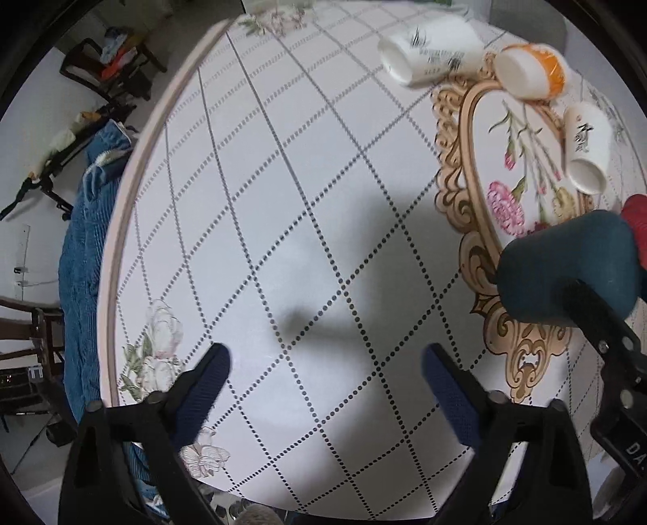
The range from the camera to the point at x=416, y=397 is 6.2 in.
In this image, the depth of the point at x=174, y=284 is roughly 7.5 in.
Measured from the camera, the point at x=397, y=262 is 6.6 in away.
